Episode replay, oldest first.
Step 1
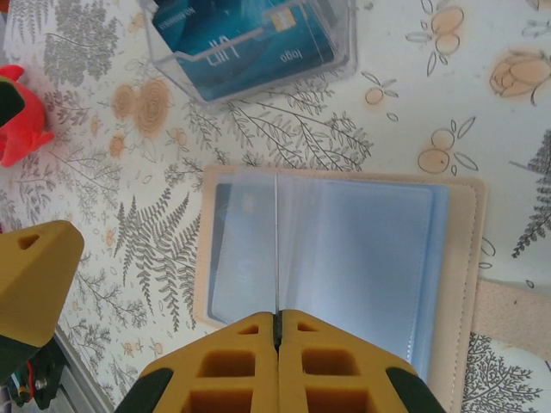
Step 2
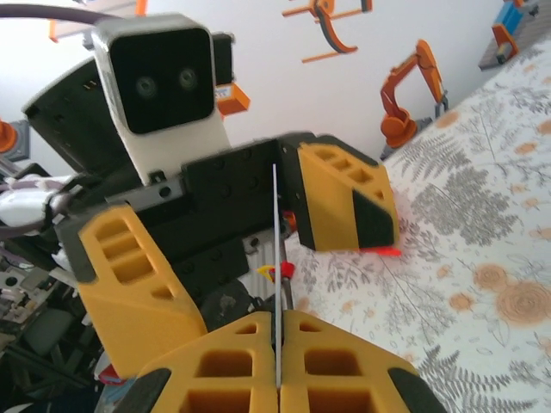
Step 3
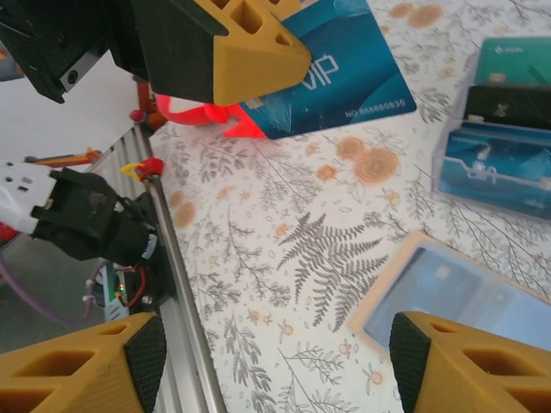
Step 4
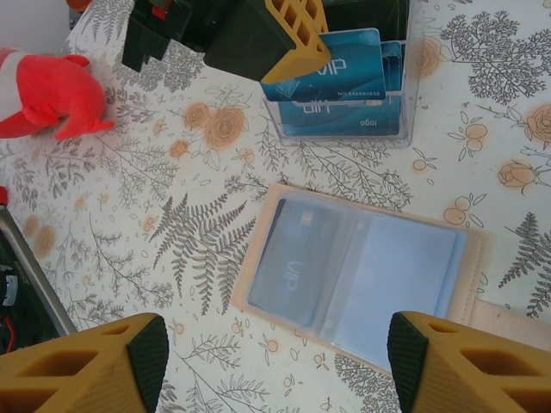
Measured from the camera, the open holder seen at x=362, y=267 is 0.233 metres away.
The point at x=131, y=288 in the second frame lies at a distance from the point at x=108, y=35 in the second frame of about 0.093 metres.
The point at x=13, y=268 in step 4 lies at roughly 0.399 metres from the camera.
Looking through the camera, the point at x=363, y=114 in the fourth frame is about 0.237 metres away.
